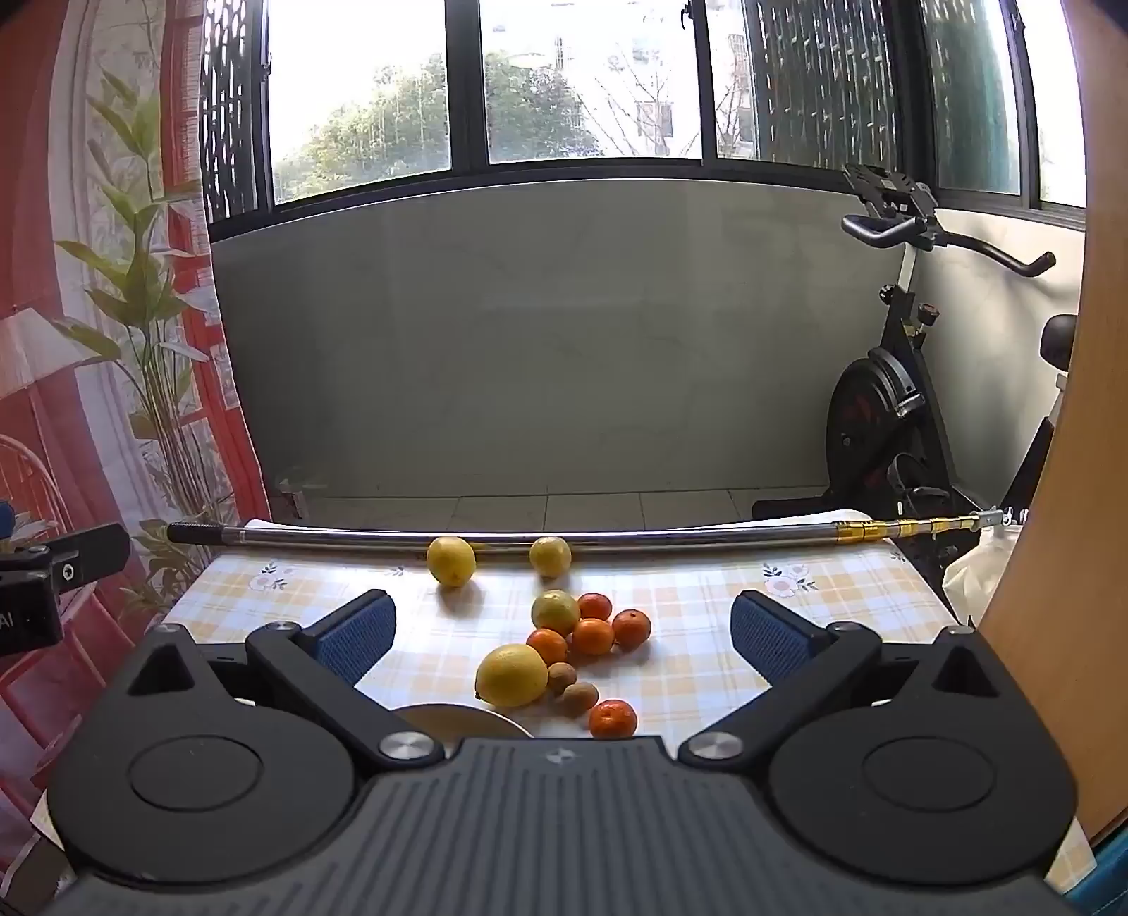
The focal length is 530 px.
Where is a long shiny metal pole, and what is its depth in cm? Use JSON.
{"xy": [634, 540], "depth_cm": 61.5}
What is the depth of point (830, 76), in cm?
124.6
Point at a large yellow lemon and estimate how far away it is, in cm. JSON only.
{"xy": [511, 674], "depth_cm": 40.8}
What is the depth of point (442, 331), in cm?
151.9
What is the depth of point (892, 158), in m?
1.328
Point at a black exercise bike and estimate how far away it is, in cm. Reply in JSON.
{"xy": [888, 423], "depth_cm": 107.0}
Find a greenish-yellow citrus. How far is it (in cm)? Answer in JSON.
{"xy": [555, 611], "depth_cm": 48.6}
